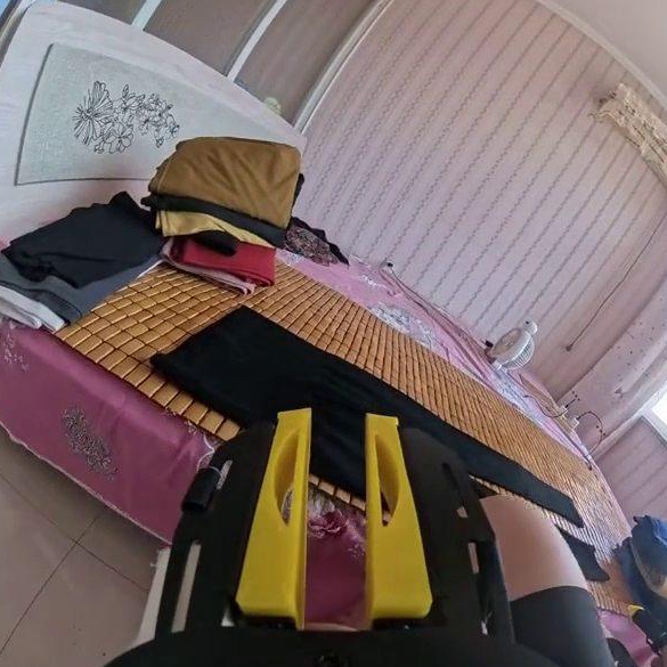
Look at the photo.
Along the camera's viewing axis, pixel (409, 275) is 9.0 feet out.
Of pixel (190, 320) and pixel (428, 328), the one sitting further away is pixel (428, 328).
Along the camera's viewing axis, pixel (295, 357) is 2.4 feet out.
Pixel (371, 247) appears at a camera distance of 9.0 feet.
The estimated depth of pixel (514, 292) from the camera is 8.5 feet.
